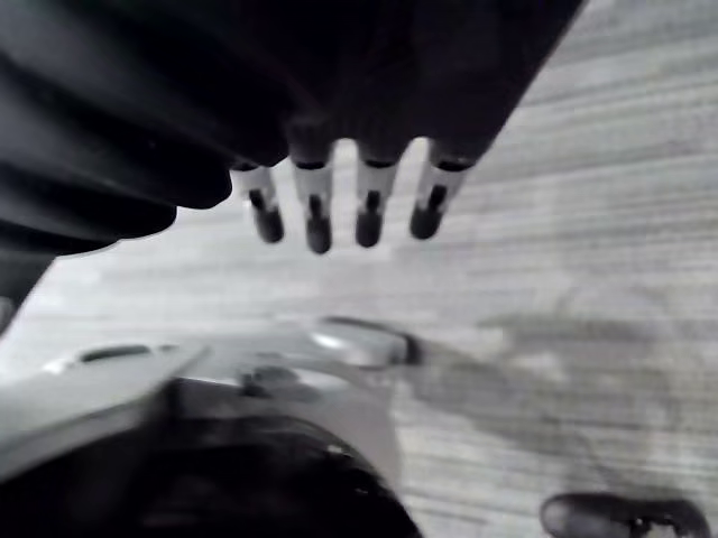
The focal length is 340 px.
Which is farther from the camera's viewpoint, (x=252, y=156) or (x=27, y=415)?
(x=27, y=415)

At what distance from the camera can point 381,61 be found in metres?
0.067

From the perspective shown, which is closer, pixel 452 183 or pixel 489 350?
pixel 452 183

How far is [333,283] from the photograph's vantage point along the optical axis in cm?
63.1

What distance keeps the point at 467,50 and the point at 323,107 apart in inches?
1.18

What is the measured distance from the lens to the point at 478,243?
0.565 meters

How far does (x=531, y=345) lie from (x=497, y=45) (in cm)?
54.1

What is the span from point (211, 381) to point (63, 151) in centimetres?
13.9

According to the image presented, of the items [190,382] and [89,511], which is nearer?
[89,511]

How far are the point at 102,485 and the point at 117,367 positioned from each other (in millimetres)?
79

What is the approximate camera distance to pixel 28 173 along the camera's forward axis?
0.259ft

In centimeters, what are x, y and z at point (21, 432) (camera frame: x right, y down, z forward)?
(-10.9, 5.0, 11.1)

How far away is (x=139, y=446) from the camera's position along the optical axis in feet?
0.418

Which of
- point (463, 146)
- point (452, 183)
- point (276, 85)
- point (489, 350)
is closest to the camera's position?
point (276, 85)

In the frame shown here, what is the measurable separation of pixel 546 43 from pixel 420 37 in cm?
2.5

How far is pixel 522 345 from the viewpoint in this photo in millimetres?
526

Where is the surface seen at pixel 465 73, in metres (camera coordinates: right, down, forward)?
(0.024, -0.044, 0.071)

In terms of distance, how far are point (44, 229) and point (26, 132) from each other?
0.039 m

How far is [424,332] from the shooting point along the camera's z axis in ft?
1.879

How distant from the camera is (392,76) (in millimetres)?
71

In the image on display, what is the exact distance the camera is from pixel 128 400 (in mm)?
141

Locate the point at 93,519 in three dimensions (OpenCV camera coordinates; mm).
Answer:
(-82, 76, 106)

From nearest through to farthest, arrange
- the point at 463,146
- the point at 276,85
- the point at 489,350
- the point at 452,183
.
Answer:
the point at 276,85, the point at 463,146, the point at 452,183, the point at 489,350
